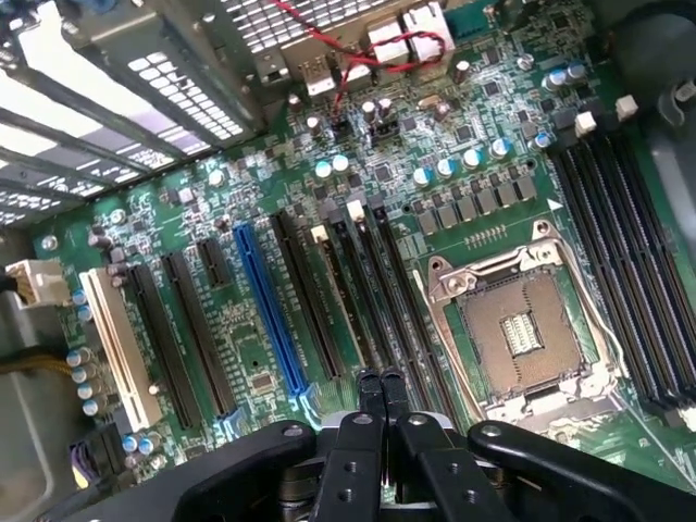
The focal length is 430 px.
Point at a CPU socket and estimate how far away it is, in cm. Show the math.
Position in the image: (522, 326)
Edges: (494, 255), (552, 422)
Size in pixels = sqrt((552 - 494)**2 + (422 - 255)**2) = 177 px
True size ~ 8.6 cm
Distance = focal length * true size / size in pixels = 430 * 8.6 / 177 = 20.9 cm
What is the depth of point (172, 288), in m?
0.219
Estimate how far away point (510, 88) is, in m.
0.217
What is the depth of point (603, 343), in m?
0.213
